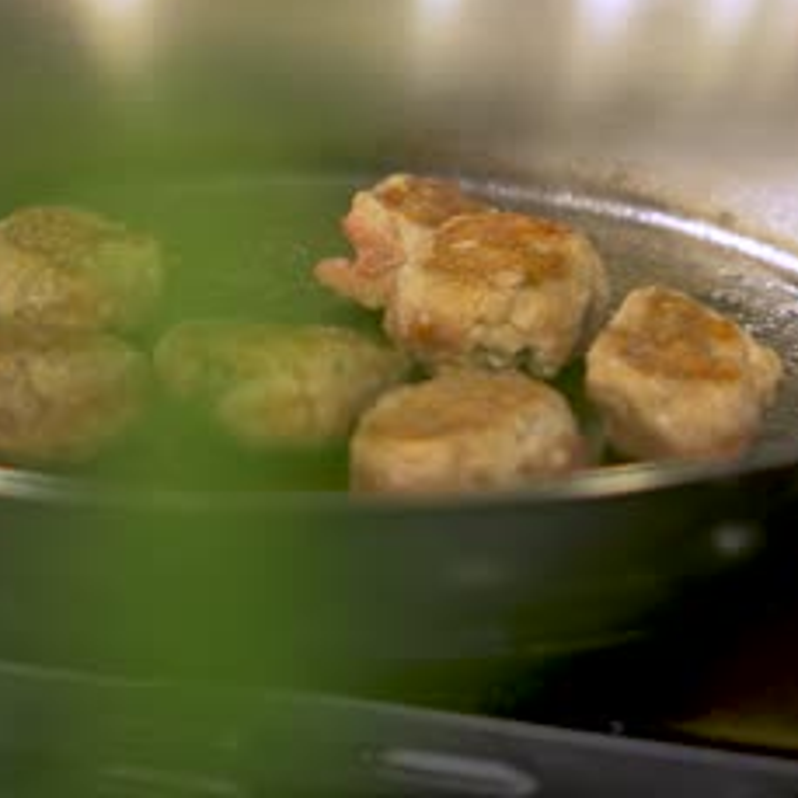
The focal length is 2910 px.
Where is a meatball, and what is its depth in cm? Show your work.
Location: (277, 378)
Edges: (158, 367), (399, 381)
Span in the image = √((399 - 158)² + (381 - 367)²) = 241 px
Physical span ≈ 4.4 cm
Depth = focal length × physical span / span in the image = 2910 × 4.4 / 241 = 53.1 cm
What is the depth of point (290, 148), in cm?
65.0
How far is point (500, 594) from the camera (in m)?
0.441
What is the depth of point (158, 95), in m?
0.651
